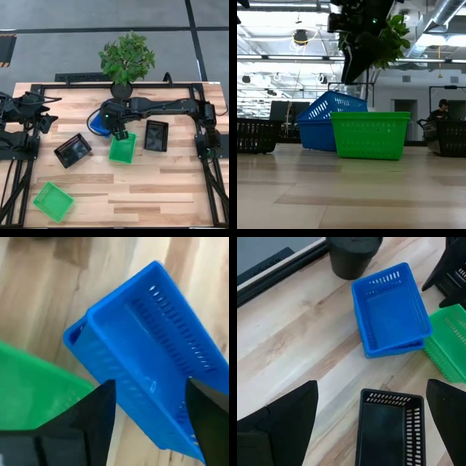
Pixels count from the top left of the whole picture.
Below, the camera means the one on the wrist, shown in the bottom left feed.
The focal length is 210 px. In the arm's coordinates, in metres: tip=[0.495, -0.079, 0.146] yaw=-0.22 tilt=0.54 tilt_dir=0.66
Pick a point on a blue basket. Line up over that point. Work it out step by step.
Blue basket: pixel (147, 346)
Where the gripper would land: (94, 373)
Error right in the picture: about 0.063 m
Error up in the picture: about 0.034 m
Picture right, in the arm's axes = (cos(yaw), sin(yaw)) = (cos(-0.22), sin(-0.22)) = (0.976, -0.218)
Picture up, in the arm's axes = (-sin(yaw), cos(yaw)) = (0.218, 0.976)
Move = error right * picture right + error up * picture up = 0.063 * (0.976, -0.218) + 0.034 * (0.218, 0.976) = (0.069, 0.019) m
New position = tip + move = (0.495, -0.079) + (0.069, 0.019) = (0.564, -0.060) m
Length of the move = sqrt(0.069^2 + 0.019^2) = 0.072 m
Already lined up (within 0.02 m)? 0.072 >= 0.02, so no
